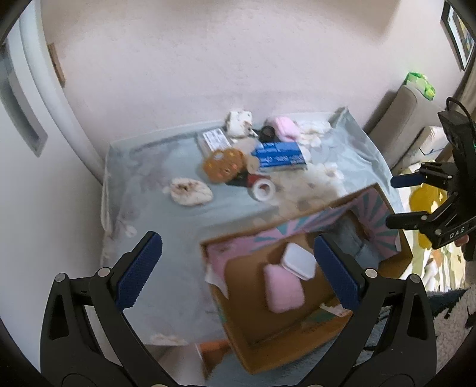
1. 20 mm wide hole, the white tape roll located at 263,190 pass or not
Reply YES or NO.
NO
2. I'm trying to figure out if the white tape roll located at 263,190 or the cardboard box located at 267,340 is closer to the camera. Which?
the cardboard box
